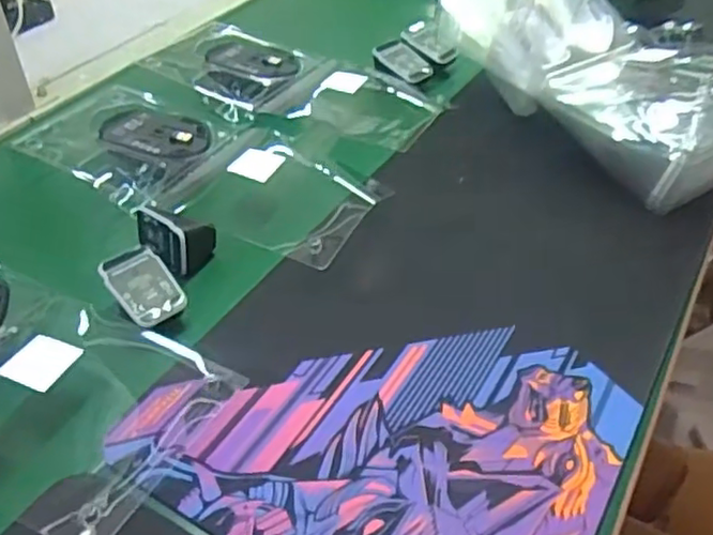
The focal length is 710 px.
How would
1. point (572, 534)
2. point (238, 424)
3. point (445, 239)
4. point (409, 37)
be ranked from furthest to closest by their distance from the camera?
1. point (409, 37)
2. point (445, 239)
3. point (238, 424)
4. point (572, 534)

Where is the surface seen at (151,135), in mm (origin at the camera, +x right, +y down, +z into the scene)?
(-200, -129, 689)

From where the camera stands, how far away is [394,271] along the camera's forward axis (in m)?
0.63

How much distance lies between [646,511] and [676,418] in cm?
16.2

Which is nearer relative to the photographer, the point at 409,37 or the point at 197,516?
the point at 197,516

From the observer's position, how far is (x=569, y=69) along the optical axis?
714 millimetres

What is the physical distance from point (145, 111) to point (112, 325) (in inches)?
11.65

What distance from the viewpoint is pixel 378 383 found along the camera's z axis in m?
0.50

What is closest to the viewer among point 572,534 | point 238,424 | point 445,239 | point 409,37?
point 572,534

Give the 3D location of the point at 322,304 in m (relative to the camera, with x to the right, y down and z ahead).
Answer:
(-0.029, 0.031, 0.600)

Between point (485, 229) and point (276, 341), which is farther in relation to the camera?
point (485, 229)

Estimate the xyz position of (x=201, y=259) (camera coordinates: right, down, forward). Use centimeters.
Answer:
(-13.2, -0.7, 60.2)

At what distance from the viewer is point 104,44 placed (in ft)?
3.06

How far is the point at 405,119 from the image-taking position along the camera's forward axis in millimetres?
736

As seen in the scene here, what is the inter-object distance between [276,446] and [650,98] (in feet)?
1.53

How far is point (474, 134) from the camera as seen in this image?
0.73 meters

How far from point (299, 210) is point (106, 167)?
185mm

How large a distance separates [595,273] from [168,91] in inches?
19.03

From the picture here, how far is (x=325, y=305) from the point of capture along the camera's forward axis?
1.976ft

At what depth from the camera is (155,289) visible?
0.54m

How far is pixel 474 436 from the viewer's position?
470 mm

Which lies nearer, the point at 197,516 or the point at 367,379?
the point at 197,516

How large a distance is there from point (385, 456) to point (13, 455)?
0.24 metres
